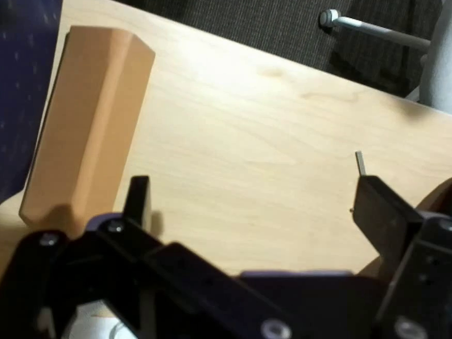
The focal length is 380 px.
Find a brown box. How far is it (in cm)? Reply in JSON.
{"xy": [107, 60], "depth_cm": 26.6}
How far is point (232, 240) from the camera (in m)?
0.364
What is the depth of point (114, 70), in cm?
26.5
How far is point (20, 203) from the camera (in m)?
0.325
